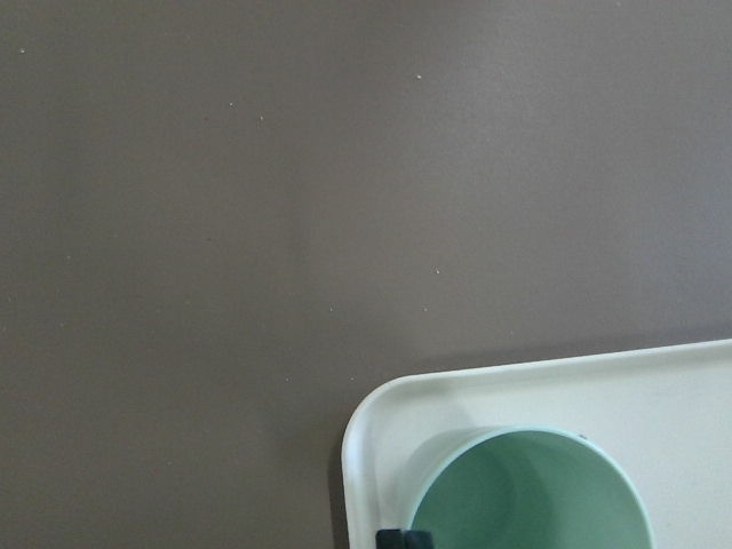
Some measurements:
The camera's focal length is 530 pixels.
the point at (383, 227) distance to camera: 269 mm.
est. distance the point at (541, 398) to the point at (72, 402): 218 mm.
the point at (677, 482) to the point at (436, 268) straight line: 155 mm.
